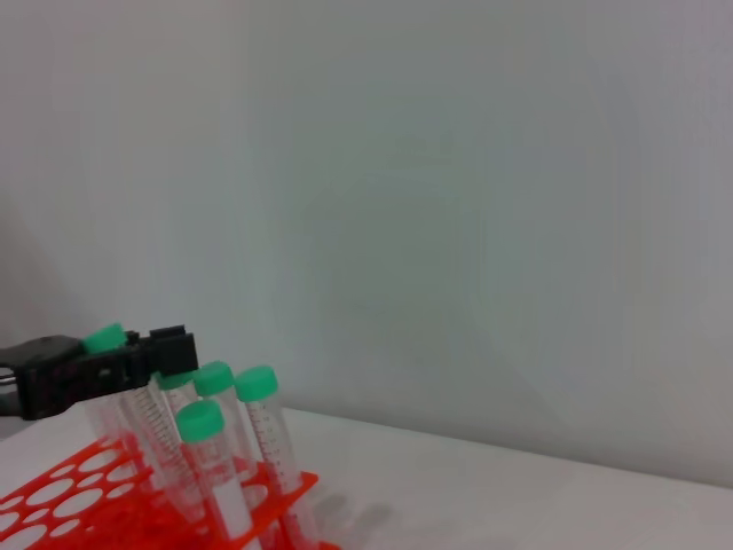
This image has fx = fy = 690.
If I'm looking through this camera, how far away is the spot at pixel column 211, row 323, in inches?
Approx. 22.8 in.
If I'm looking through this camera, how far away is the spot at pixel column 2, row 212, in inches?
Approx. 28.2 in.
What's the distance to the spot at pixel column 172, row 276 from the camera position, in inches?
Approx. 23.1 in.
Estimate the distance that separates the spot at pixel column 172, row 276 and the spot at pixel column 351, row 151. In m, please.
Approx. 0.236 m.
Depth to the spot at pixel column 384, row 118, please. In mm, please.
Approx. 406 mm.
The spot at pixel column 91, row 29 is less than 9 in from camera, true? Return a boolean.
False
